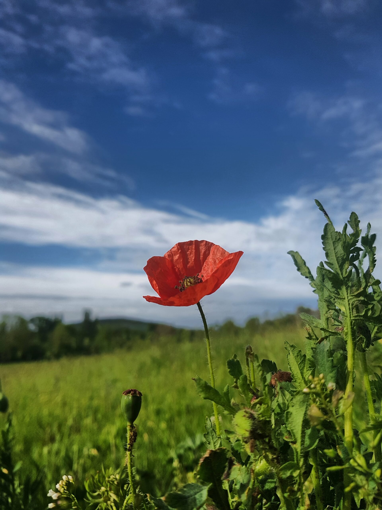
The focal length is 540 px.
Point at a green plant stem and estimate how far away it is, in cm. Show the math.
Position in the image: (210, 366)
Opposite edges: (199, 301), (218, 437)
Apparent size = √((218 − 199)² + (437 − 301)²) = 137 px
True size ≈ 7.4 cm
Distance from the camera = focal length × true size ÷ apparent size = 540 × 7.4 ÷ 137 = 29.2 cm
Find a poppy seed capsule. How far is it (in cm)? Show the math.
Position in the image: (131, 405)
Opposite edges: (130, 424), (132, 389)
Apparent size = √((132 − 130)² + (424 − 389)²) = 35 px
True size ≈ 2.0 cm
Distance from the camera = focal length × true size ÷ apparent size = 540 × 2.0 ÷ 35 = 30.9 cm
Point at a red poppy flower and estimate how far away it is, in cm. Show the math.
Position in the image: (189, 272)
Opposite edges: (144, 296), (242, 252)
Apparent size = √((242 − 144)² + (296 − 252)²) = 107 px
True size ≈ 7.5 cm
Distance from the camera = focal length × true size ÷ apparent size = 540 × 7.5 ÷ 107 = 37.9 cm
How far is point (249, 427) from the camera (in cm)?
25.4
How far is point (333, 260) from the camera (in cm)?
28.1
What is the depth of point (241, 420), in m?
0.25
